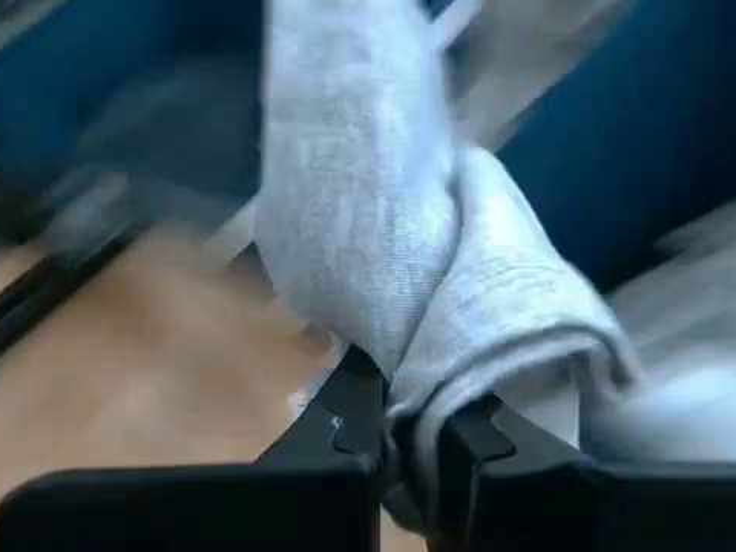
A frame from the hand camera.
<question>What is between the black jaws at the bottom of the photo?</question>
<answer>A light grey piece of cloth is between the black jaws.</answer>
<question>Does the camera see the point at (192, 456) at a greater distance than the point at (3, 342)? Yes or no?</question>
<answer>no</answer>
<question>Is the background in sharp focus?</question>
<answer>No, the background is blurry.</answer>
<question>Compute the depth of the grey garment at (377, 244) in camera coordinates. No need to be exact.</question>
<answer>Close to 10cm.</answer>
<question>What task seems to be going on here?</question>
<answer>A piece of grey fabric is being picked up or moved with a gripper.</answer>
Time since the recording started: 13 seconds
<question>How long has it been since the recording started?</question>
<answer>It has been 13 seconds since the recording started.</answer>
